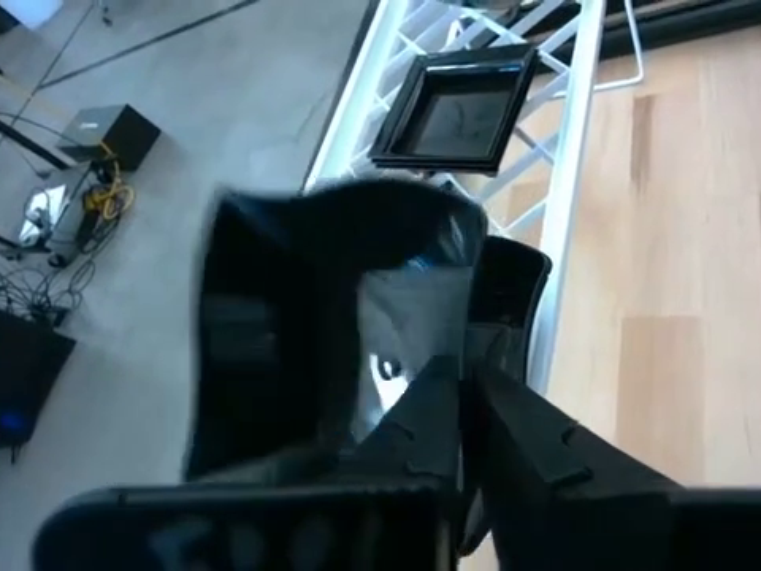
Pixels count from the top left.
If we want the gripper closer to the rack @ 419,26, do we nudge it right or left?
left
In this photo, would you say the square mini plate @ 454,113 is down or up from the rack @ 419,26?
down
